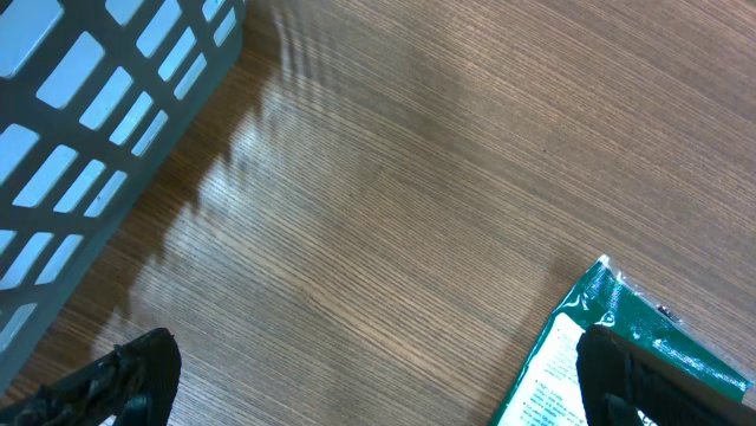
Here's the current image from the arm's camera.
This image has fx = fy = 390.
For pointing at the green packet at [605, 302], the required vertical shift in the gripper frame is down.
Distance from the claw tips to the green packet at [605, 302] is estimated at 21.5 cm.
